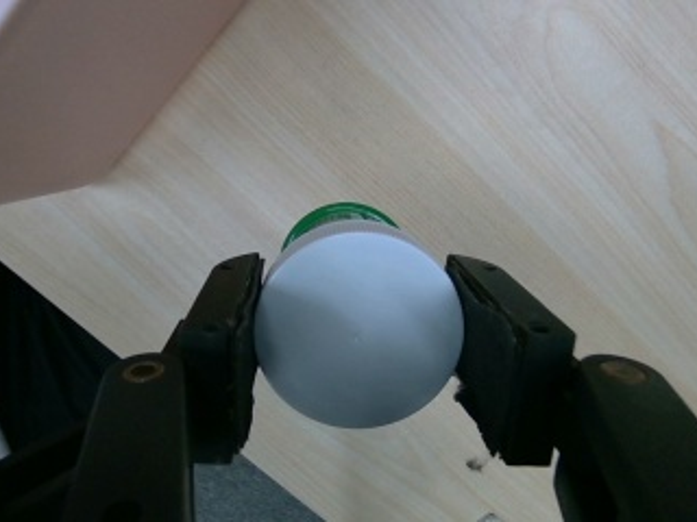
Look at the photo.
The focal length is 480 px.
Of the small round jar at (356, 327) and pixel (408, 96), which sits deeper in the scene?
Pixel (408, 96)

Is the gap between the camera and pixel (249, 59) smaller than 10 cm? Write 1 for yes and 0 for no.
0

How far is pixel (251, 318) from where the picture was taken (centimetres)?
About 8.4 cm

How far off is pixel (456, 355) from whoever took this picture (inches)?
About 3.5 in

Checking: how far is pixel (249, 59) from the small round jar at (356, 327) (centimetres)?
About 16.2 cm

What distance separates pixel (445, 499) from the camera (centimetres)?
About 26.5 cm

